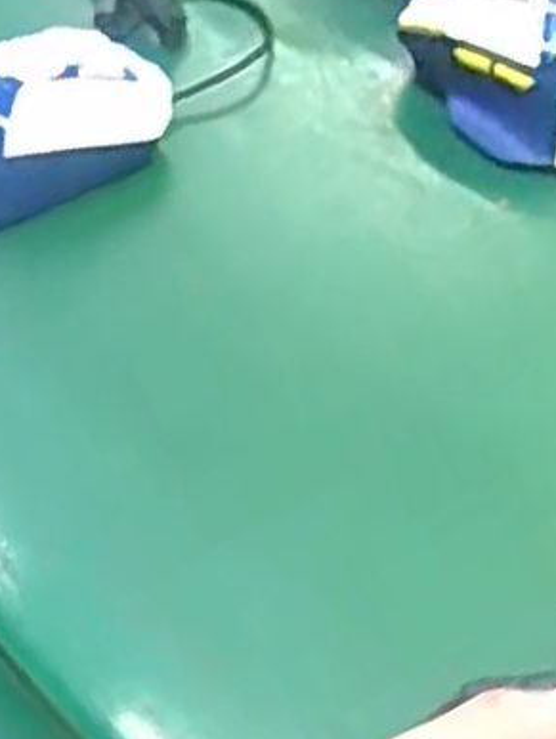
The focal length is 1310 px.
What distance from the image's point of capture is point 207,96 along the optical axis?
567 millimetres

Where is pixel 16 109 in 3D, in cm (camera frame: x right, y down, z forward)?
(-10.1, -10.0, 50.5)

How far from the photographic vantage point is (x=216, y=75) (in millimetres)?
575

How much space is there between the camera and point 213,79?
57.2 centimetres

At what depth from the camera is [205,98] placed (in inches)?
22.32

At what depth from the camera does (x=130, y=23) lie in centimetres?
61.0

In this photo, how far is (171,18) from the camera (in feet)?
2.00

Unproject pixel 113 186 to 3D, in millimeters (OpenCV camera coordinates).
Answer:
(-68, -75, 538)

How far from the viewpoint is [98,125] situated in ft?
1.70

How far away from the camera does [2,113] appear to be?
504mm

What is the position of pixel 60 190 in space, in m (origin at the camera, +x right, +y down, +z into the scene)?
(-0.087, -0.072, 0.521)

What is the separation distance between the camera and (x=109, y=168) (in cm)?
52.6
